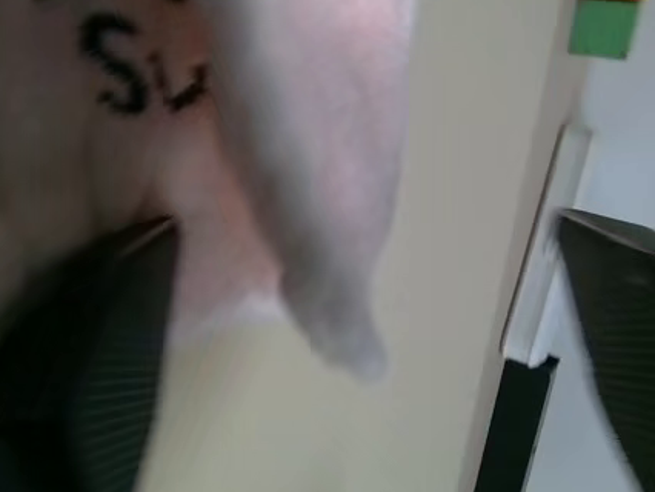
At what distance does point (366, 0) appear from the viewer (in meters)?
0.108

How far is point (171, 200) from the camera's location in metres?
0.090

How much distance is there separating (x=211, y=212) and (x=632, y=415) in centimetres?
6.5

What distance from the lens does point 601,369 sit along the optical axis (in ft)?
0.287

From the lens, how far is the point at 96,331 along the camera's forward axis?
0.065 metres

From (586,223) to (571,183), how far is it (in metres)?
0.424

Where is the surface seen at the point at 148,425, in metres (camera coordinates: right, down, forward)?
(-0.023, 0.023, 0.080)

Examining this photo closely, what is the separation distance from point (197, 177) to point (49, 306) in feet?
0.103

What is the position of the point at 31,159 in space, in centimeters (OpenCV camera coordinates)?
(-3.4, -1.0, 6.9)

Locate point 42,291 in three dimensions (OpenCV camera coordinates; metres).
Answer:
(-0.035, 0.006, 0.074)

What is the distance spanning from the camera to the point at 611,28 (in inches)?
16.28

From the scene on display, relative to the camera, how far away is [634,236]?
0.085m

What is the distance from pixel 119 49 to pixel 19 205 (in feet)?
0.074

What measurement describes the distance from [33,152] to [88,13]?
18 mm

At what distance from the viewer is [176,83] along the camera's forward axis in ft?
0.271

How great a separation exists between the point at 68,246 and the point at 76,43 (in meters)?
0.026

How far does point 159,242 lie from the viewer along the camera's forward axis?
0.085 metres

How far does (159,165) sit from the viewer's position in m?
0.087
